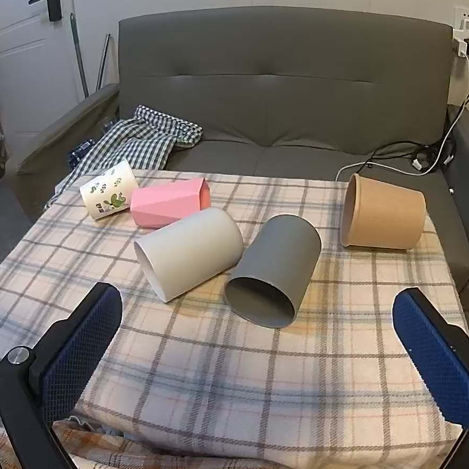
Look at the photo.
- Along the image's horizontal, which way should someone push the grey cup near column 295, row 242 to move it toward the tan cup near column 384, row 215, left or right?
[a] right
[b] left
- a
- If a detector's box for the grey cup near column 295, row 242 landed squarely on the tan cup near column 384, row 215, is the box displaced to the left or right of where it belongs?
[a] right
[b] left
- a
